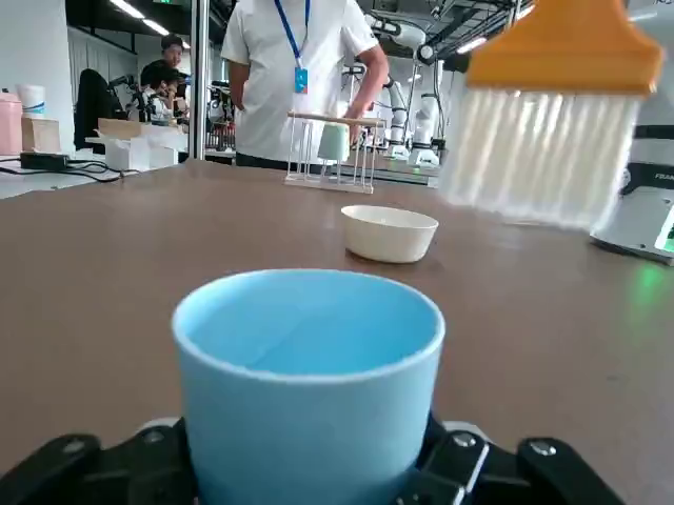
Depth of the point at (x=225, y=208) from the viewer?
(A) 227mm
(B) 385mm
(C) 653mm
(D) 134mm
C
Depth estimate for the point at (x=11, y=233), please.
(A) 853mm
(B) 416mm
(C) 203mm
B
whether the point at (x=645, y=312) is farther from the viewer than the point at (x=37, y=104)
(A) No
(B) Yes
A
How far away from the viewer does the point at (x=65, y=264) sit?
(A) 756mm
(B) 1627mm
(C) 351mm
(D) 3502mm
C
distance the point at (x=645, y=312) and the point at (x=11, y=233)
(A) 396mm
(B) 647mm
B
